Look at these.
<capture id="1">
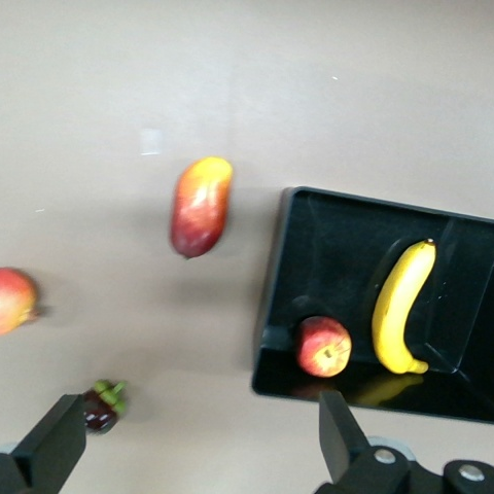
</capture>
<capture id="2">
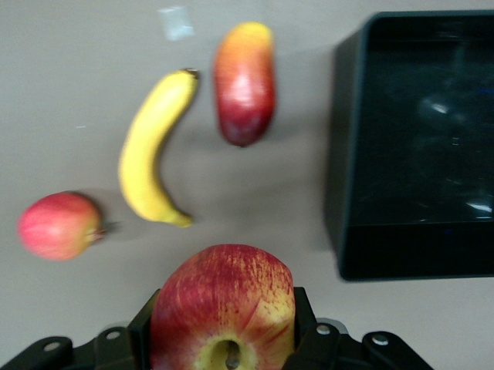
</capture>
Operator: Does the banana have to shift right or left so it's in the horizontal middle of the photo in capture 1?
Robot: Left.
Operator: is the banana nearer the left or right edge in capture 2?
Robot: Left.
